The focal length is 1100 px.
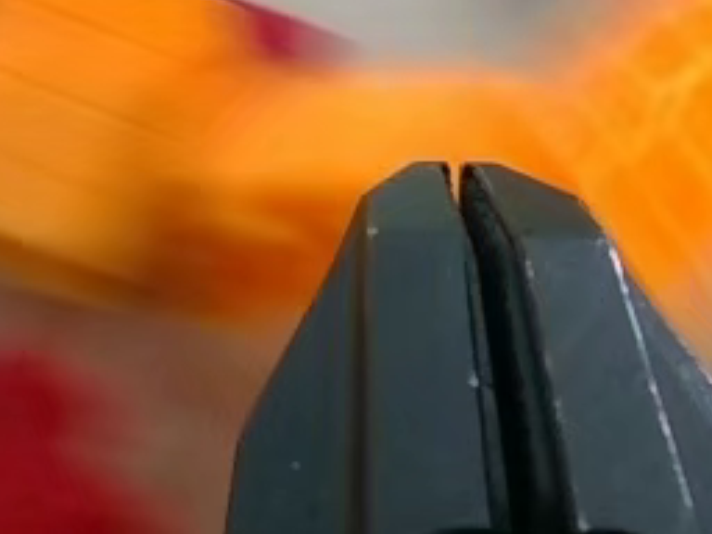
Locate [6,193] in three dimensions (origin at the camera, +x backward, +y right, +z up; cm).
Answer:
(-13.7, -4.3, 0.9)

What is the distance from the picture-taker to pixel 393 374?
0.07m

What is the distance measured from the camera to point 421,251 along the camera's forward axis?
7.6cm

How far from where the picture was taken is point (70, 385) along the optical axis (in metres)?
0.13

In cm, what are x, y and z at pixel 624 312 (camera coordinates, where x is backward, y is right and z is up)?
(-7.1, 1.7, -0.3)

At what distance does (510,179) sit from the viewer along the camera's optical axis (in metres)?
0.09

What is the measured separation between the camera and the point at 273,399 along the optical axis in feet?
0.23

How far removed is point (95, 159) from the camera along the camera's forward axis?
0.14 metres

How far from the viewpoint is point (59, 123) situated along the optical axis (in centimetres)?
14.2

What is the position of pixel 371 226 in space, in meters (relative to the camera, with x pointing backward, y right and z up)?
(-0.078, 0.001, 0.003)

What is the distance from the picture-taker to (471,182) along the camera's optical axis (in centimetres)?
9.2

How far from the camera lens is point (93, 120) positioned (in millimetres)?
144
